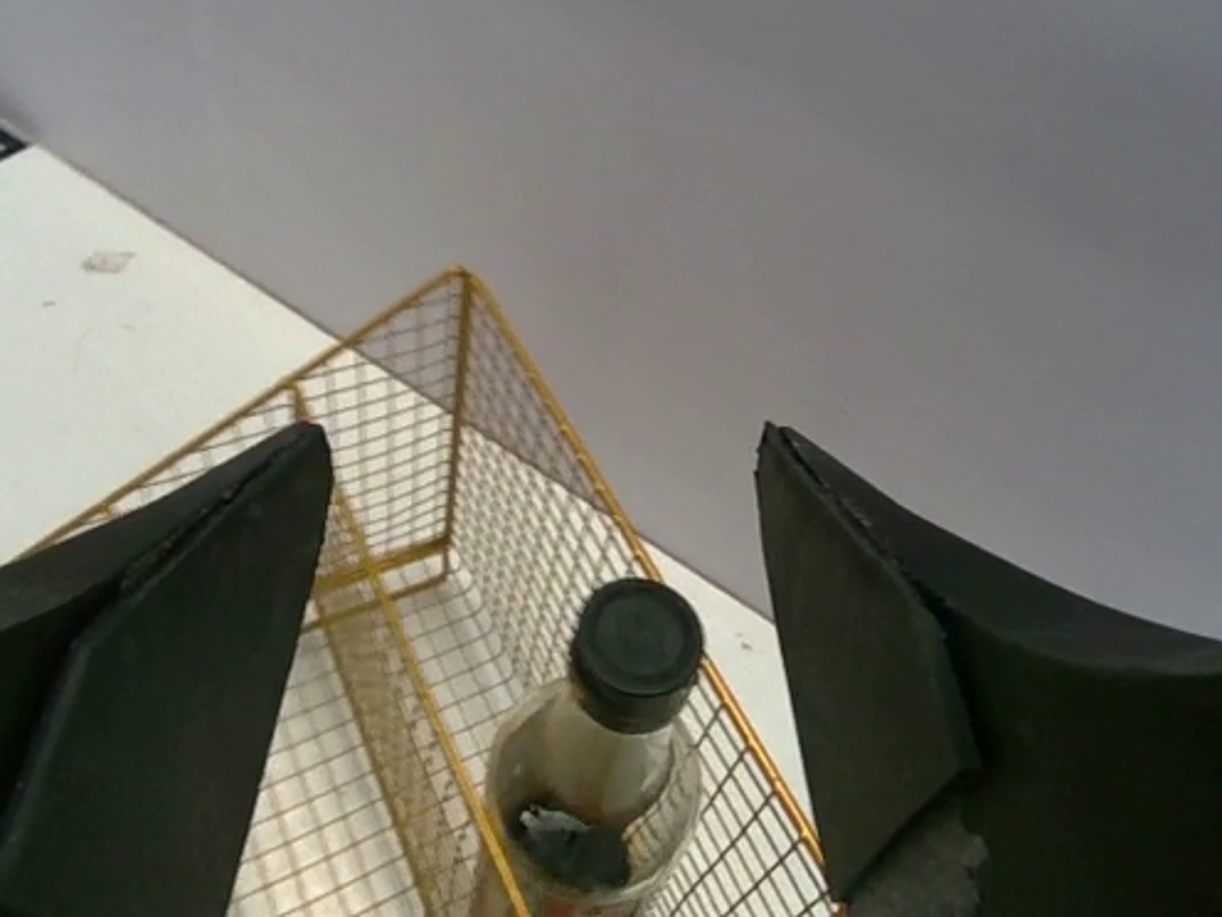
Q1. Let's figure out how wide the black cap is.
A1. 3.0 cm

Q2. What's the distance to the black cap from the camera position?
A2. 22.8 cm

